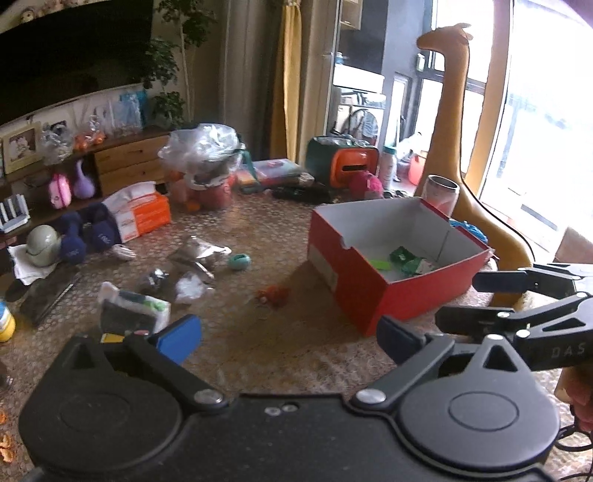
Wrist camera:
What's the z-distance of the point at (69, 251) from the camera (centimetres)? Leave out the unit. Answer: 42.0
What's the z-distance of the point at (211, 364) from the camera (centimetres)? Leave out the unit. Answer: 32.5
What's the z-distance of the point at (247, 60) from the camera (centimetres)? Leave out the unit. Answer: 143.7
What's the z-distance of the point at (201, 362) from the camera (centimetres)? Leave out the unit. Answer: 32.6
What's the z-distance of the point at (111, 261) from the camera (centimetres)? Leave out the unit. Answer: 46.8
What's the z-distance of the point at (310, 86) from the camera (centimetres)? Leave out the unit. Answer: 156.4
